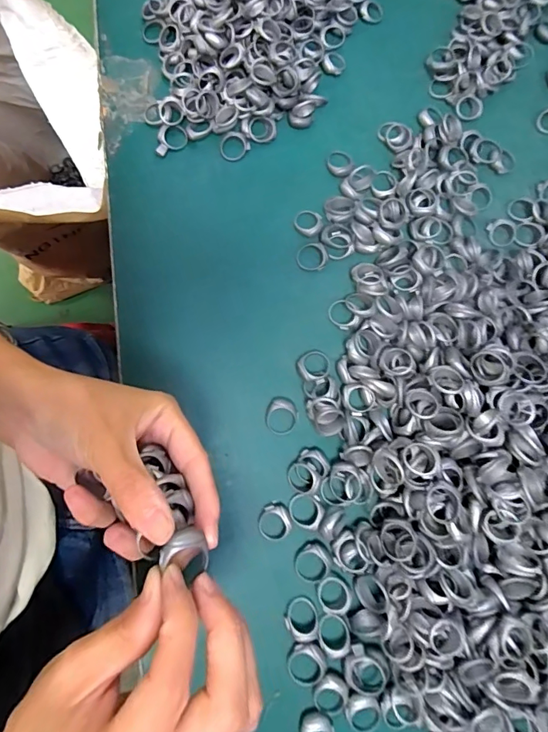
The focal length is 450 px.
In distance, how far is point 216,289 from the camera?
1.160 ft

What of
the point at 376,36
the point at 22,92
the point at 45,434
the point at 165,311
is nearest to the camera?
the point at 45,434

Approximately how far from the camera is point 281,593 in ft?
1.145

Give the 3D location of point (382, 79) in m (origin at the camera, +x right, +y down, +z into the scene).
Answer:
(0.098, -0.263, 0.380)

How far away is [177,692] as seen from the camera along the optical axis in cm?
18.9

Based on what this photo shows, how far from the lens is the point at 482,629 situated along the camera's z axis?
0.355m

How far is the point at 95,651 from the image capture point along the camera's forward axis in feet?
0.693

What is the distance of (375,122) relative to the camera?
1.234 ft

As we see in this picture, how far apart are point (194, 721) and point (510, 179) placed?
0.423 metres

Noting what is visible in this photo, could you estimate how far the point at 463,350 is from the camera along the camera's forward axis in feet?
1.184

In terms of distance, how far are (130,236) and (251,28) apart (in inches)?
8.12

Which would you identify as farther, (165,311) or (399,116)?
(399,116)

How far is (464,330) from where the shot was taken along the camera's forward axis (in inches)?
14.17

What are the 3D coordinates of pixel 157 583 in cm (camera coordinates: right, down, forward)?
(-5.2, 8.6, 21.0)

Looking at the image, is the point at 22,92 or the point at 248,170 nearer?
the point at 248,170

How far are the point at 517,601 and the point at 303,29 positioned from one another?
1.518 ft

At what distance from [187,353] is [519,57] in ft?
1.316

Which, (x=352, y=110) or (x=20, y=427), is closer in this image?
(x=20, y=427)

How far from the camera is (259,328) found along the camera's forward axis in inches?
14.09

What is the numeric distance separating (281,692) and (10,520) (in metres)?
0.229

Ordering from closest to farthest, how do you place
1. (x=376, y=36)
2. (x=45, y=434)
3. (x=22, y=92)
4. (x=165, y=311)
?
(x=45, y=434) < (x=165, y=311) < (x=376, y=36) < (x=22, y=92)

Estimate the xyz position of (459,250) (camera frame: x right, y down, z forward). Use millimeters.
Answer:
(144, -98, 376)

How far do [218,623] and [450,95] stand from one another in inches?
16.75
